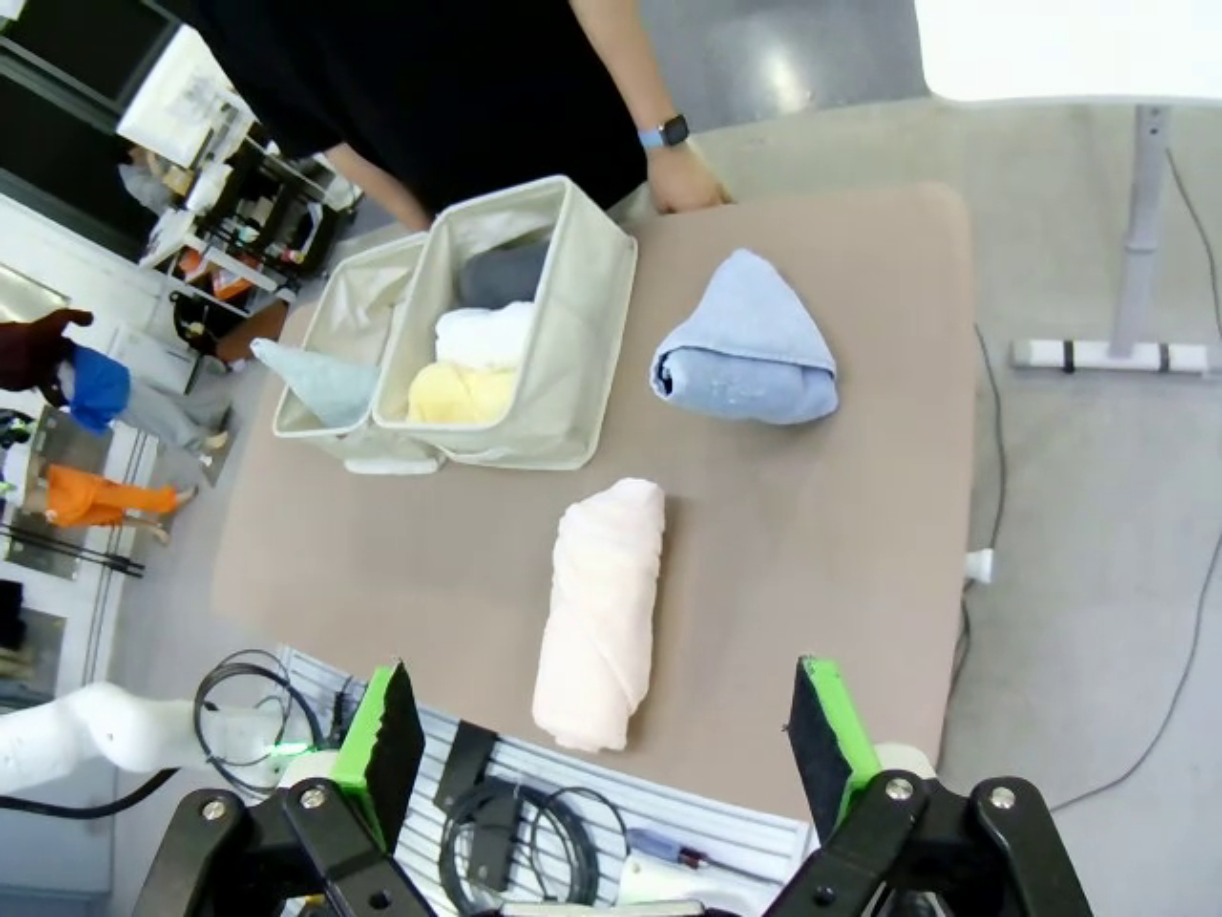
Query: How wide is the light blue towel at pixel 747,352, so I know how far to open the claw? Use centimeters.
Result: 14.0
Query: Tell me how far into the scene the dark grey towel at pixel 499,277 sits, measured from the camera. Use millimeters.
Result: 775
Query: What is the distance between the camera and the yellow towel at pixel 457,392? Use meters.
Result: 0.748
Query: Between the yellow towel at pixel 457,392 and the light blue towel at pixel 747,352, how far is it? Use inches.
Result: 14.2
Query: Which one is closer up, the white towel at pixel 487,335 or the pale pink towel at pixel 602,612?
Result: pale pink towel
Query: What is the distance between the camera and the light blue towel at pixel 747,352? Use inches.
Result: 20.2
